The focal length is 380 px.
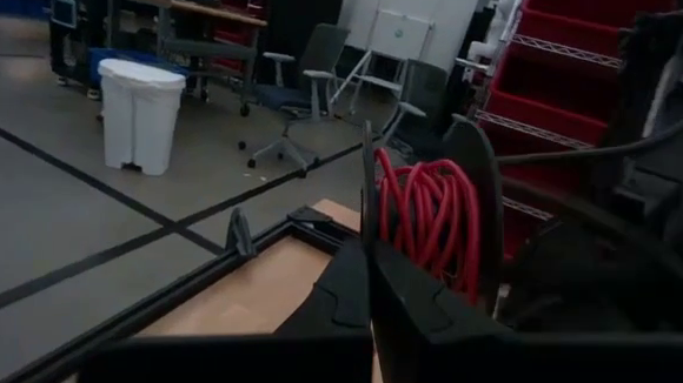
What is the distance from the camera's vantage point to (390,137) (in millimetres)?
3076

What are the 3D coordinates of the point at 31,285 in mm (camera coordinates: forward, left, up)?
(1348, 1119, -339)

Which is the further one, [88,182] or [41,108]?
[41,108]

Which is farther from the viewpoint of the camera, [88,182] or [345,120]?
[345,120]

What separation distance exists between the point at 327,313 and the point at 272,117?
14.228ft

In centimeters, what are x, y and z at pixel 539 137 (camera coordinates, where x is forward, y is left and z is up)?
(156.9, -81.6, 22.0)

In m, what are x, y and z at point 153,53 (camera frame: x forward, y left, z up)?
(3.069, 1.533, 1.128)

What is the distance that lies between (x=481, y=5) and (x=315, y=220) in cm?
441.3

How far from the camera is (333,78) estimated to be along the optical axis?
9.234 ft

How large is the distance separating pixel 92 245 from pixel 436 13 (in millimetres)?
4101

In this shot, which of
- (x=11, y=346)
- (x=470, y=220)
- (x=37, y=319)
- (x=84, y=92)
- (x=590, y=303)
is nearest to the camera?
(x=470, y=220)

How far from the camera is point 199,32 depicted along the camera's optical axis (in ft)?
11.932

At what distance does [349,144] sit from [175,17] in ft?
6.594

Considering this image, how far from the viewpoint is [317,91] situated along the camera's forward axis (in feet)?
9.047

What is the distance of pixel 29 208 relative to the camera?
5.701ft

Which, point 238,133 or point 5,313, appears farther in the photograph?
point 238,133

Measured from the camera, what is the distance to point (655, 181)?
9.30 inches

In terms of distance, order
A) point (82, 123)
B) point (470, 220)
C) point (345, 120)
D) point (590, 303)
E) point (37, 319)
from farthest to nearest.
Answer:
point (345, 120) > point (82, 123) > point (37, 319) > point (590, 303) > point (470, 220)

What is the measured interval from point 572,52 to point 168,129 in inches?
82.20

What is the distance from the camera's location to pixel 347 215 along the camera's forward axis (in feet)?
2.421

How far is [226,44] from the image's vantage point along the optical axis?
3502 mm

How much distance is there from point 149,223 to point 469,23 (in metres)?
3.886

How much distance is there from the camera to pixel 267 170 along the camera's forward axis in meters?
2.844
